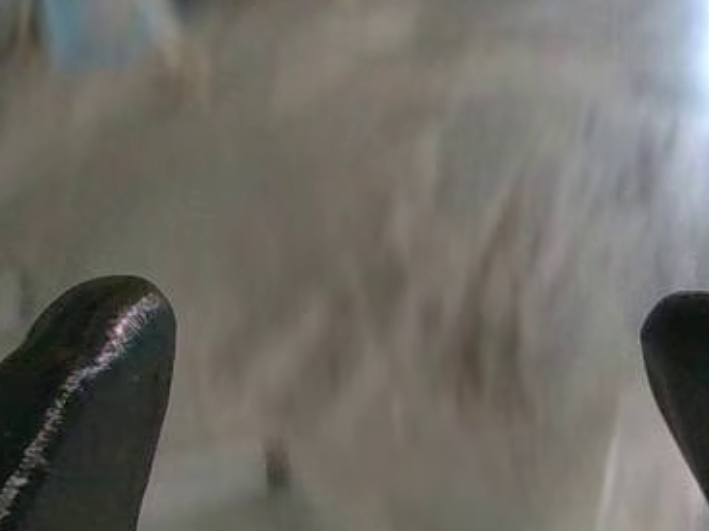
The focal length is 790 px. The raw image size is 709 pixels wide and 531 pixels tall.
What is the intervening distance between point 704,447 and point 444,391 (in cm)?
90.5

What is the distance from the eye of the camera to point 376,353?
103.6 centimetres

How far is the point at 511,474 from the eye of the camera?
35.24 inches

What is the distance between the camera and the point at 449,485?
0.895 m

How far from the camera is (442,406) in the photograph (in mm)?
966

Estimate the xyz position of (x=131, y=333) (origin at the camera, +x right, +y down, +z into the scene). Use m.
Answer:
(-0.024, 0.007, 0.083)

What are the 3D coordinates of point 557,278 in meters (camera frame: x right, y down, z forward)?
(0.291, 0.018, 1.094)

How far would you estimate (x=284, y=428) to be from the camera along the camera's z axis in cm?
97.0

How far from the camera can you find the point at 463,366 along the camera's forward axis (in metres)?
1.004

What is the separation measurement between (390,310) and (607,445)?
34.4cm

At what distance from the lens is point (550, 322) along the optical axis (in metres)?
1.039

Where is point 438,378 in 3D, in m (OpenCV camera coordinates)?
(0.109, 0.146, 0.996)

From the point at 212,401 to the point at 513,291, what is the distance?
0.439m

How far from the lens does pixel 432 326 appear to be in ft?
3.466

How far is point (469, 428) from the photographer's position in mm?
940

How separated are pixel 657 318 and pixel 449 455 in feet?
2.783
